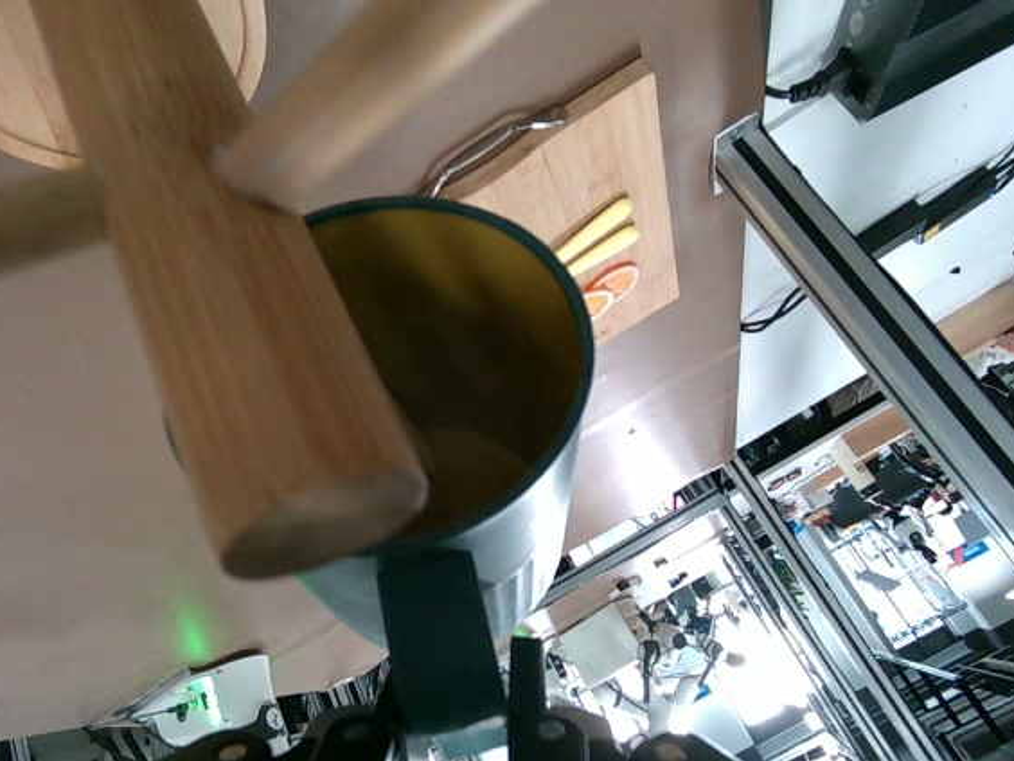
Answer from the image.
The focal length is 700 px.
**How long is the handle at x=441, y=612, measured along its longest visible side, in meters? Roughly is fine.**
0.03 m.

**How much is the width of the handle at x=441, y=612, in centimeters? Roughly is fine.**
Close to 2 cm.

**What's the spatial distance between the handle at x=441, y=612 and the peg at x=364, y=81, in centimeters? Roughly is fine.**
Roughly 9 cm.

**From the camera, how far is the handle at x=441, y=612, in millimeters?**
Maybe 124 mm.

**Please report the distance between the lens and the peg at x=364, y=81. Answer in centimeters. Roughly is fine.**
7 cm.

